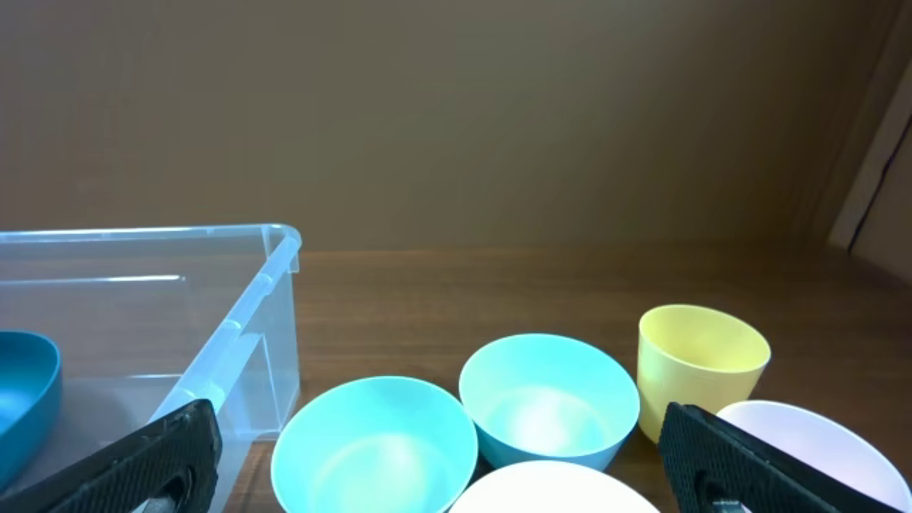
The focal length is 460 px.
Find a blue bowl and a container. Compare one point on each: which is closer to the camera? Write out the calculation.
Blue bowl: at (375, 453), depth ≈ 31.7 cm
Container: at (160, 304), depth ≈ 36.1 cm
Compare the depths: 31.7 < 36.1
Closer: blue bowl
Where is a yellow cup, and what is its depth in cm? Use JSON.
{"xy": [704, 351], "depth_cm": 33.7}
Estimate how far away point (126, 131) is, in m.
0.55
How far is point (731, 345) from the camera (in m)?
0.32
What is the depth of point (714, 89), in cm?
57.1
